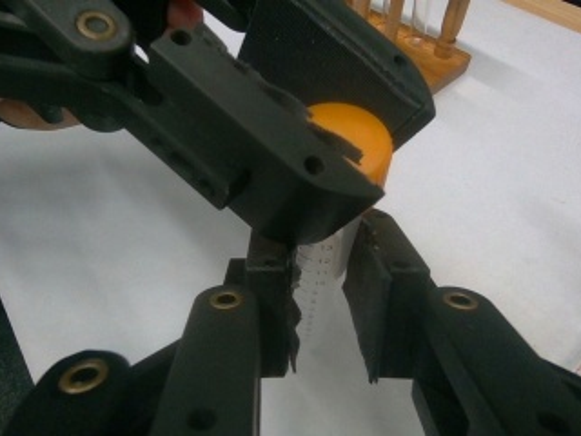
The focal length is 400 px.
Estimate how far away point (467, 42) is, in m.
0.354
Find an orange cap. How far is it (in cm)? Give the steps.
Location: (342, 118)
Edge pixels: (329, 103), (387, 164)
Size in pixels = sqrt((387 - 329)**2 + (164 - 103)**2) = 84 px
True size ~ 1.5 cm
Distance = focal length * true size / size in pixels = 400 * 1.5 / 84 = 7.1 cm
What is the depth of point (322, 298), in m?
0.116
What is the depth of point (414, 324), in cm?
9.6
